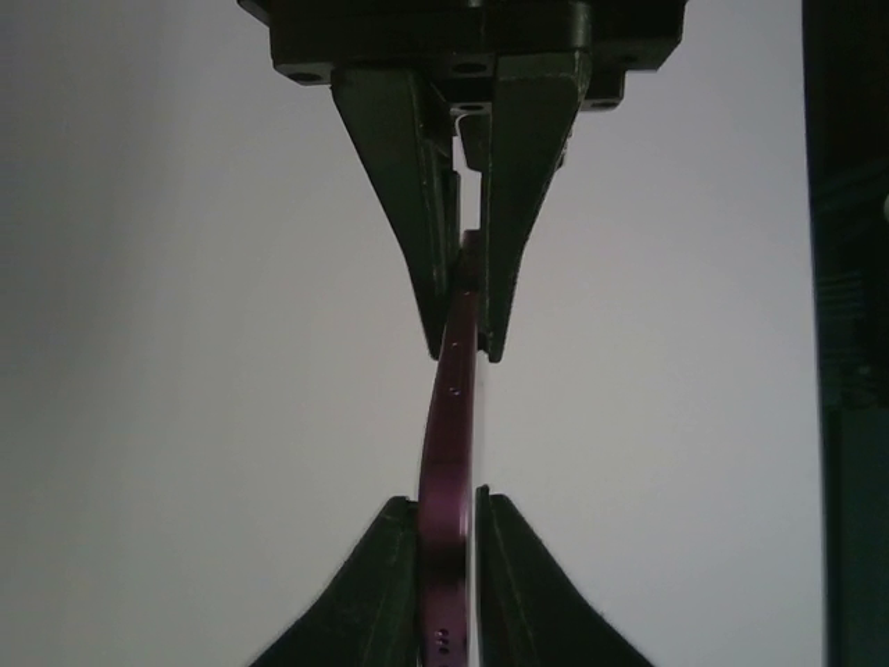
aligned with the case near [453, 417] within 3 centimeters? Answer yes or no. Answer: Yes.
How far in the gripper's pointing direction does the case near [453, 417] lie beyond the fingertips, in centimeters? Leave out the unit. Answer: 1.1
